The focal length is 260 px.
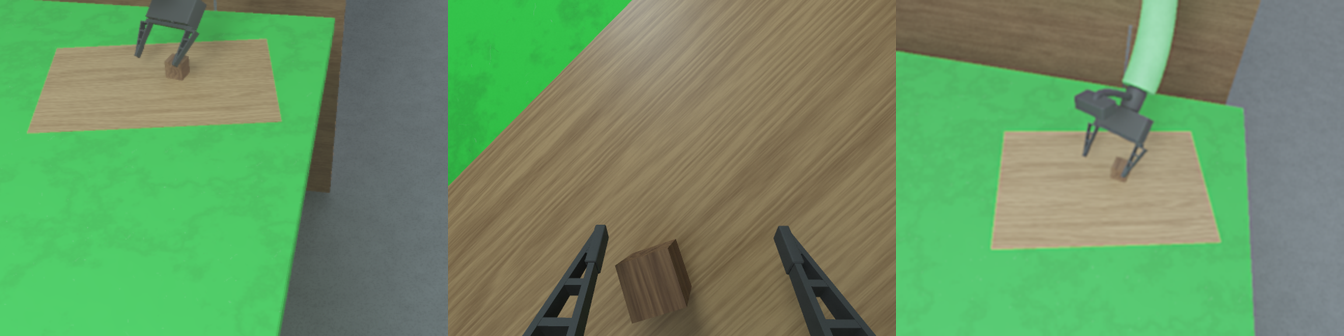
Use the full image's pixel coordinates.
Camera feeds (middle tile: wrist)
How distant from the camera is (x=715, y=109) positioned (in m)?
0.172

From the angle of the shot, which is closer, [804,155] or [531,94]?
[804,155]

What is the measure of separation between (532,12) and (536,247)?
7.26 inches

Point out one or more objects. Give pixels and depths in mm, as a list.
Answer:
- block (654, 282): 136 mm

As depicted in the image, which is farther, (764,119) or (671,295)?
(764,119)

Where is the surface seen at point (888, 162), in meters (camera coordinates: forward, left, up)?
(0.152, -0.129, 0.003)

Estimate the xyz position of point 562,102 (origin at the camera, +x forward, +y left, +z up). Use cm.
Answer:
(19.1, 8.1, 4.9)

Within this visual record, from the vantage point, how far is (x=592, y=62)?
7.50 inches

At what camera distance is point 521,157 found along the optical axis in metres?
0.191

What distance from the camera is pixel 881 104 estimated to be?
15.6 cm

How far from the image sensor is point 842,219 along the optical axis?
0.501ft

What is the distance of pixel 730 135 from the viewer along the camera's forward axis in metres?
0.169

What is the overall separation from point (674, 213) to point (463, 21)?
239 mm

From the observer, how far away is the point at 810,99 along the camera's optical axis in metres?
0.163

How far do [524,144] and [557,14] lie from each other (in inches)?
4.15

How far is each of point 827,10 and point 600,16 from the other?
16.0 cm

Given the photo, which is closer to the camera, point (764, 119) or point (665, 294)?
point (665, 294)

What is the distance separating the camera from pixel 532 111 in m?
0.194
